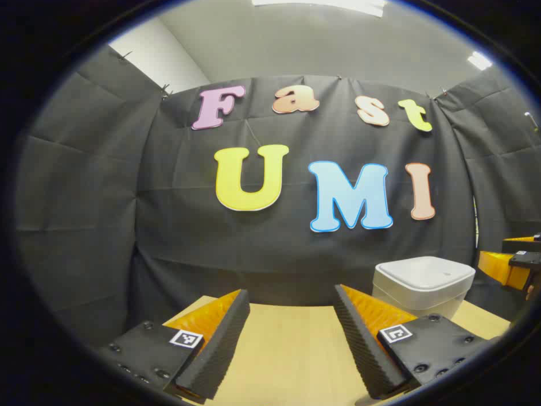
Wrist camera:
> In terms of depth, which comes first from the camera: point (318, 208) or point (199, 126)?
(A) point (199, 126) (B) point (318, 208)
B
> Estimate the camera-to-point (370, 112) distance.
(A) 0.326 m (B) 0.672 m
B
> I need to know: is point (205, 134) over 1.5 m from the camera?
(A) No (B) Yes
A
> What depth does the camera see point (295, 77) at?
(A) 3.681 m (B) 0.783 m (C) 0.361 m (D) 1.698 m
B
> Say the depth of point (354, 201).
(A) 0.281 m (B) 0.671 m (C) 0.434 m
B
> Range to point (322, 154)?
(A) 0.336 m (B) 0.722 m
B
